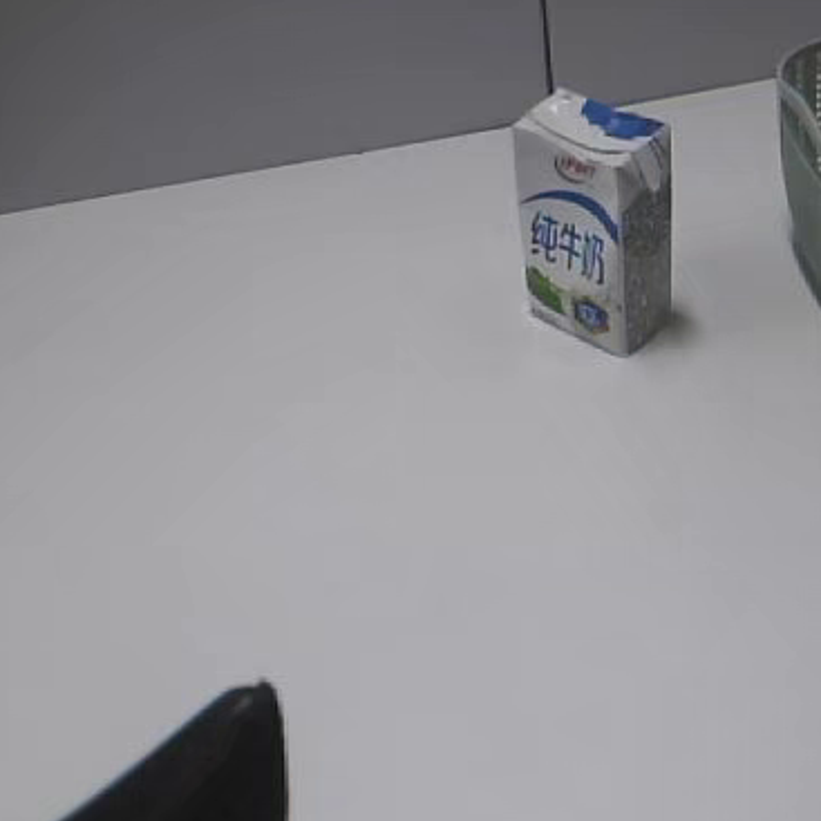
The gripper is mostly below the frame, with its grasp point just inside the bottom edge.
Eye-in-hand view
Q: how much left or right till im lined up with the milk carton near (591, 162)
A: right: 0.7 in
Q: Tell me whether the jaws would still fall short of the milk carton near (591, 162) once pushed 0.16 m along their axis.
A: yes
